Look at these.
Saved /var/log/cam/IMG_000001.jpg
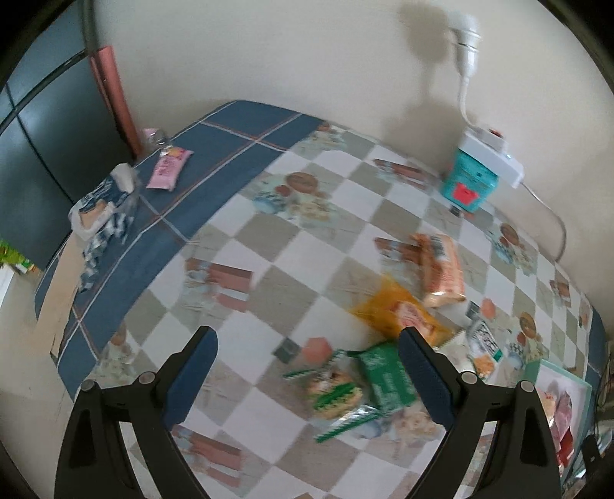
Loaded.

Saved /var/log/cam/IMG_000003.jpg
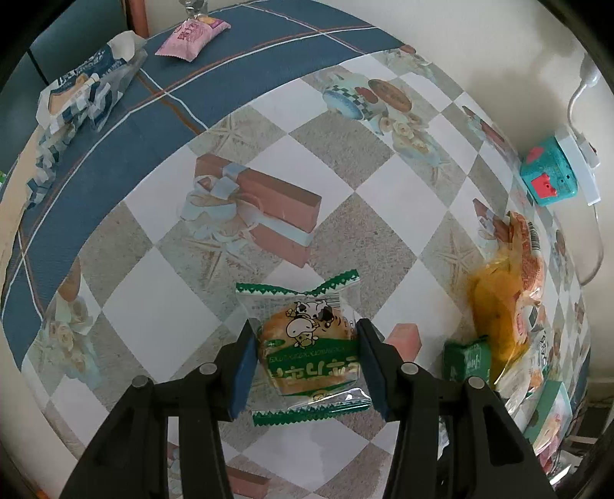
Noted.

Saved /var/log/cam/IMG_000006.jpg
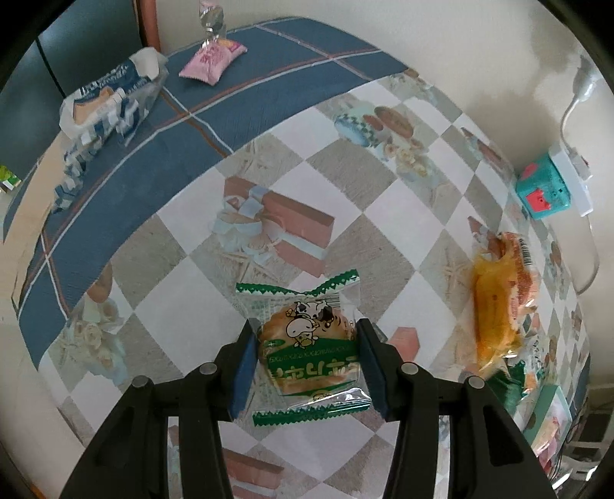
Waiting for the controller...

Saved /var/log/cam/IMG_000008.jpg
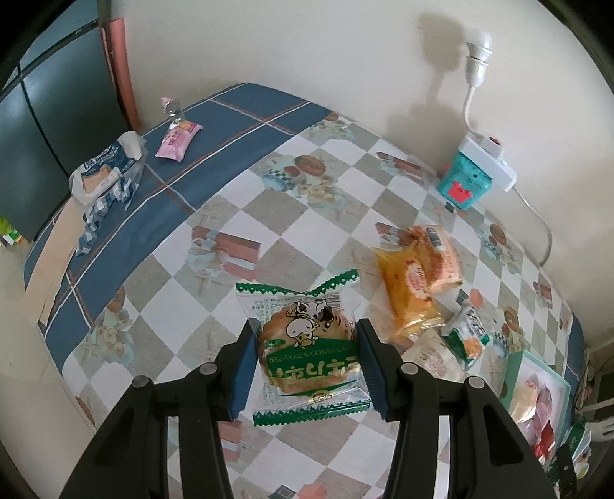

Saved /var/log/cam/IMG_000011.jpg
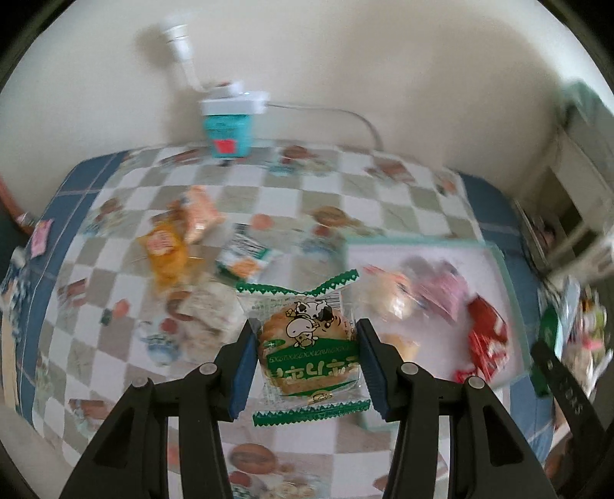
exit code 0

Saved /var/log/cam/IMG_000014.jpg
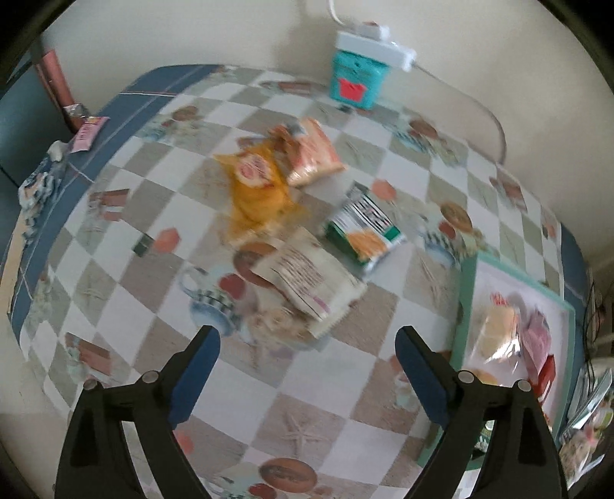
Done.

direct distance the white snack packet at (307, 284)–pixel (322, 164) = 0.12 metres.
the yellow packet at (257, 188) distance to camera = 0.19 metres.
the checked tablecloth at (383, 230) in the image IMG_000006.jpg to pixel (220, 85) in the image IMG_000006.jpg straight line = 0.24 metres.
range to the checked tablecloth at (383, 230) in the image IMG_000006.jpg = 0.18 metres.
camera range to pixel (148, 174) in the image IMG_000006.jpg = 0.16 metres.
